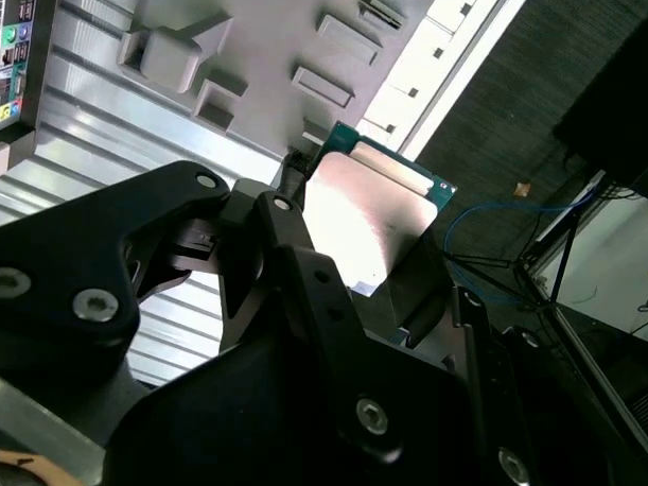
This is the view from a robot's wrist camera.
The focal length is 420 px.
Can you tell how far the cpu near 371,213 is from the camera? Approx. 152 millimetres.
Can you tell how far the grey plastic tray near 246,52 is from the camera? Approx. 368 millimetres.
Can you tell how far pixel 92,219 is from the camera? Approx. 79 millimetres.
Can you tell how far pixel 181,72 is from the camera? Approx. 245 millimetres.
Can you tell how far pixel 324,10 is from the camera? Approx. 349 millimetres.
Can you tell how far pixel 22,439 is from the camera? Approx. 61 millimetres.
